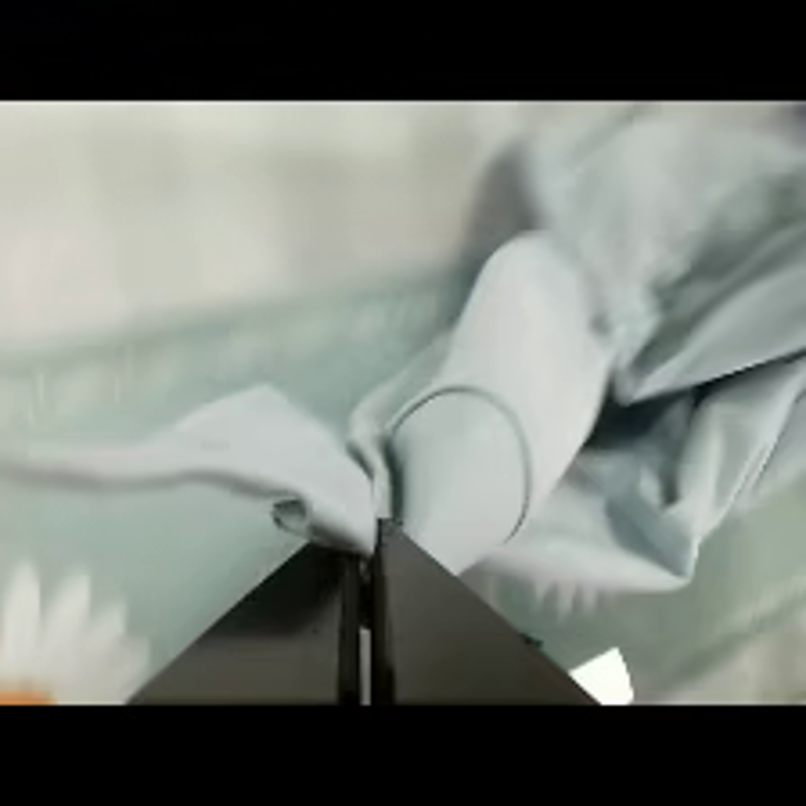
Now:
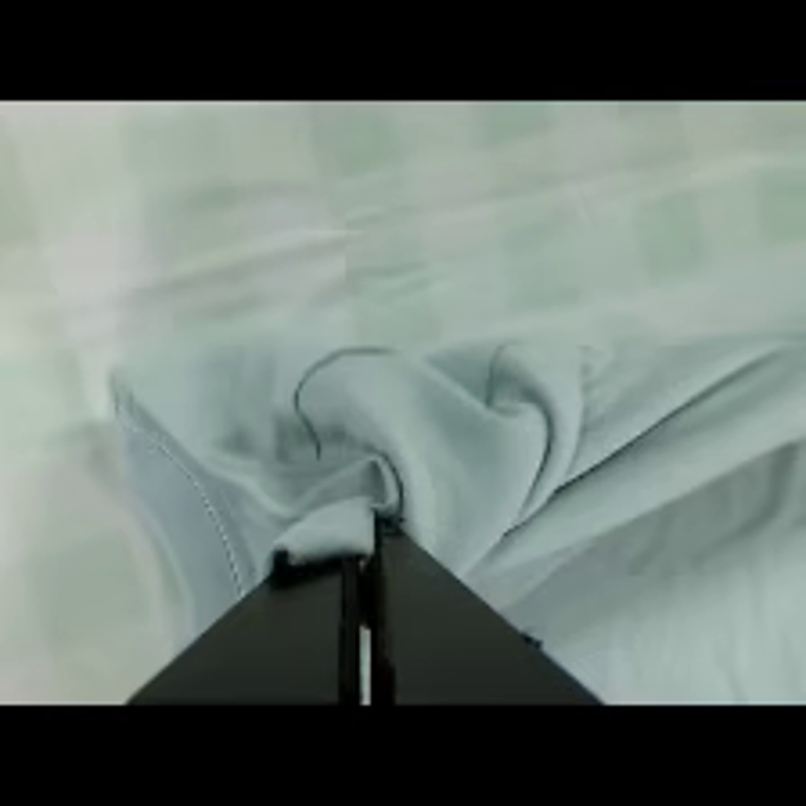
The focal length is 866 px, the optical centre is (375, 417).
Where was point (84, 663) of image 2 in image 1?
out of view
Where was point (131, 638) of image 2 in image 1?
out of view
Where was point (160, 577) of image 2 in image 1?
out of view
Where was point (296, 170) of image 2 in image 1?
out of view
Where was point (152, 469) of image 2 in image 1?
out of view
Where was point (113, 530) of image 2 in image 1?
out of view
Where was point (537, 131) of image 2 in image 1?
out of view
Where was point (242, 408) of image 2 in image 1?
out of view
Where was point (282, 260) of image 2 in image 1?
out of view
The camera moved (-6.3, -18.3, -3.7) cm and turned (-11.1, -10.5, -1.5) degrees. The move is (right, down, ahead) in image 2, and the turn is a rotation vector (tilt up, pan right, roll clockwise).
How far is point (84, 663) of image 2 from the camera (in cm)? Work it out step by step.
Same point in image 1: out of view, so can't triangulate
Depth ≈ 34.3 cm
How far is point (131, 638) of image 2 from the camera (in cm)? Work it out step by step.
Same point in image 1: out of view, so can't triangulate
Depth ≈ 34.9 cm
